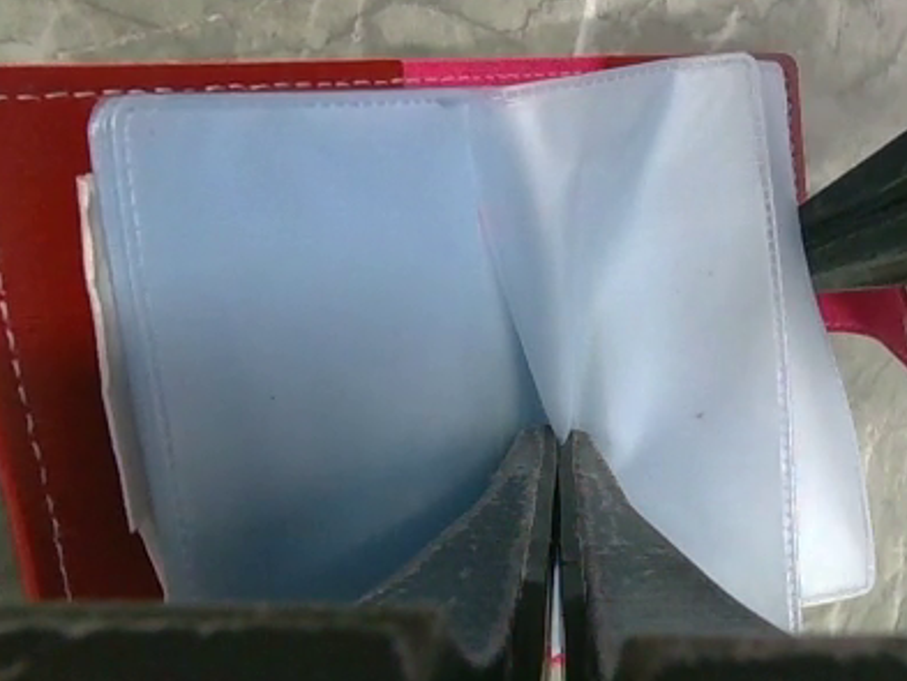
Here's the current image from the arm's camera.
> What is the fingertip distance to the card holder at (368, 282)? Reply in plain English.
The distance separating the card holder at (368, 282) from the fingertips is 1.9 inches.
